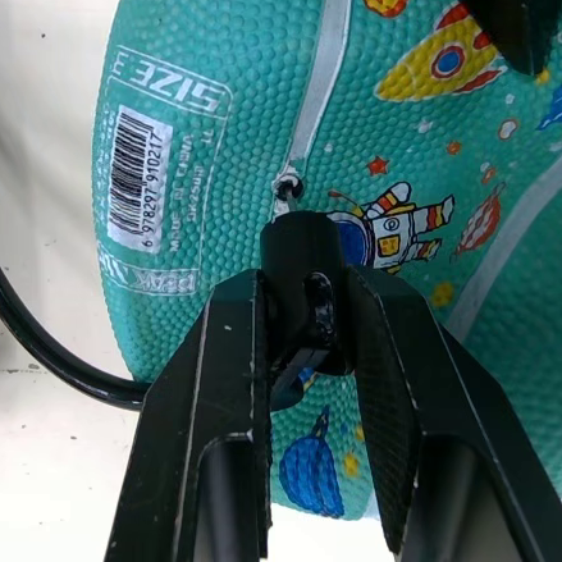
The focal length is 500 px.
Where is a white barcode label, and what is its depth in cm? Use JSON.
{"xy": [160, 174], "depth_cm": 10.9}
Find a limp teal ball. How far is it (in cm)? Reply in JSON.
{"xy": [461, 191], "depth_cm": 11.4}
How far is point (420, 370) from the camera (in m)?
0.068
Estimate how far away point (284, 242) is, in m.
0.102
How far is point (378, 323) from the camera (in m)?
0.080
